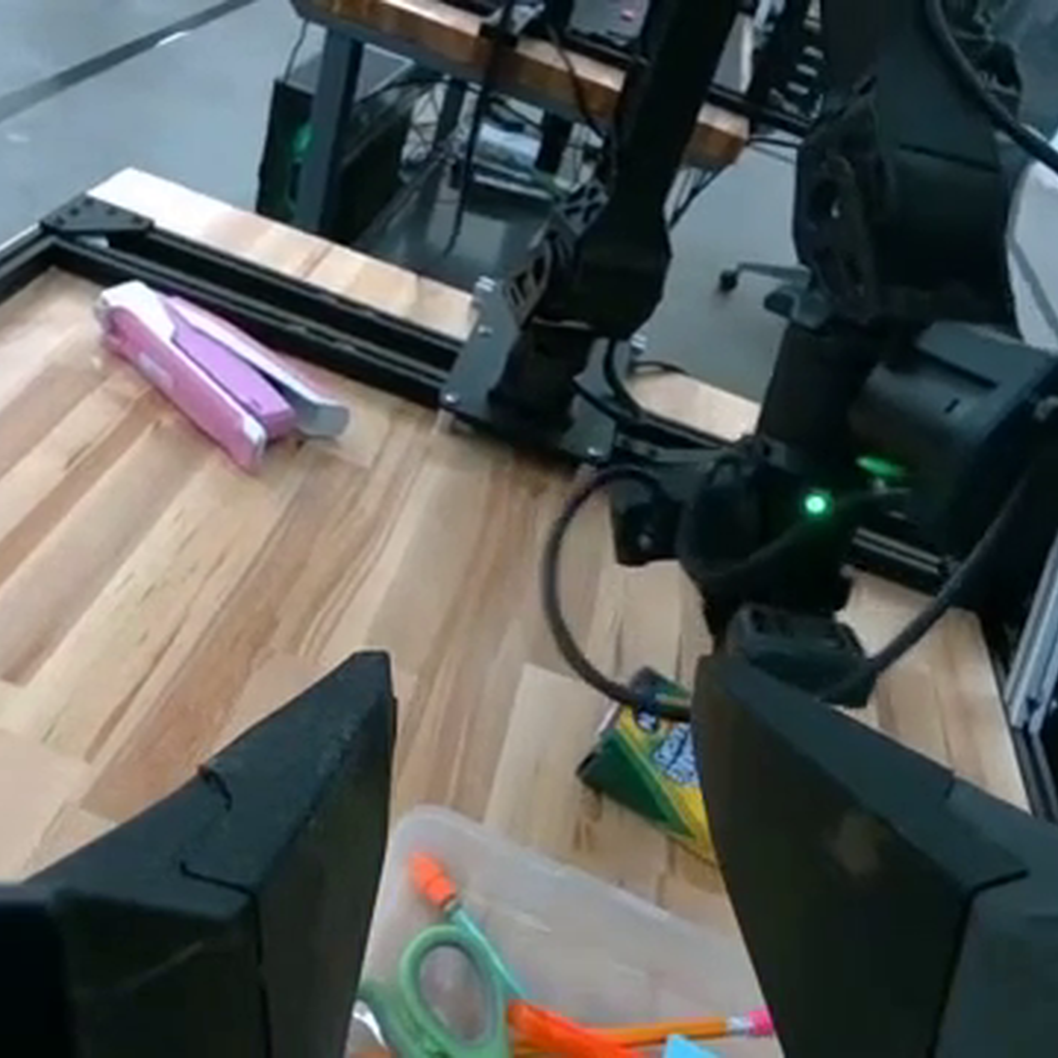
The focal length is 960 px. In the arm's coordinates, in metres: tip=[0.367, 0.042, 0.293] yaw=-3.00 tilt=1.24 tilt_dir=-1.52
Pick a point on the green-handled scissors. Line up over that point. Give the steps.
Green-handled scissors: at (404, 1003)
Spot straight below the gripper: below the picture
Gap right in the picture: about 0.042 m
Gap up in the picture: about 0.102 m
Picture right, in the arm's axes = (cos(yaw), sin(yaw)) = (cos(-3.00), sin(-3.00)) = (-0.990, -0.141)
Picture up, in the arm's axes = (-sin(yaw), cos(yaw)) = (0.141, -0.990)
Move = gap right * picture right + gap up * picture up = 0.042 * (-0.990, -0.141) + 0.102 * (0.141, -0.990) = (-0.027, -0.107) m
New position = tip + move = (0.367, 0.042) + (-0.027, -0.107) = (0.340, -0.065) m
Length of the move = sqrt((-0.027)^2 + (-0.107)^2) = 0.110 m
Lined up to begin with (within 0.02 m)? 0.110 >= 0.02, so no
